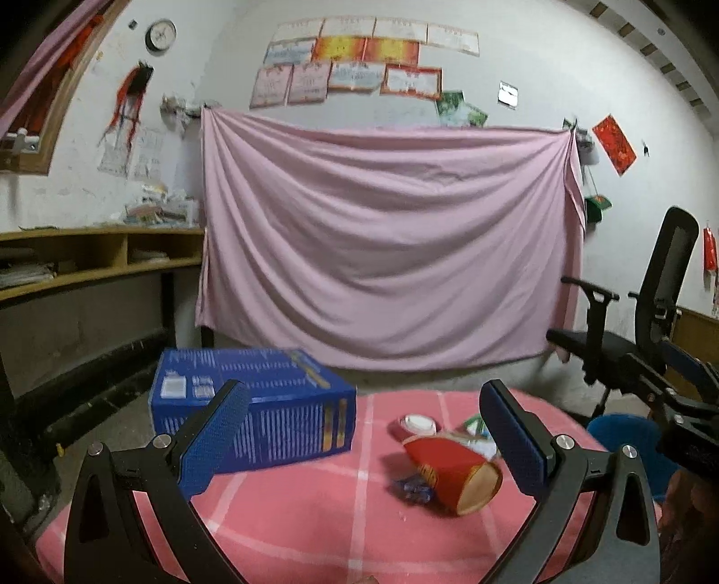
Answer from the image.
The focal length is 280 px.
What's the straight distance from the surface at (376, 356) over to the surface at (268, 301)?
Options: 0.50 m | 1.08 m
0.50 m
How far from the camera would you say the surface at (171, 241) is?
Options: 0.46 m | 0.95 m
0.95 m
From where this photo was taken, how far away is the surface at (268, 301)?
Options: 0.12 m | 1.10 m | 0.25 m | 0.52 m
1.10 m
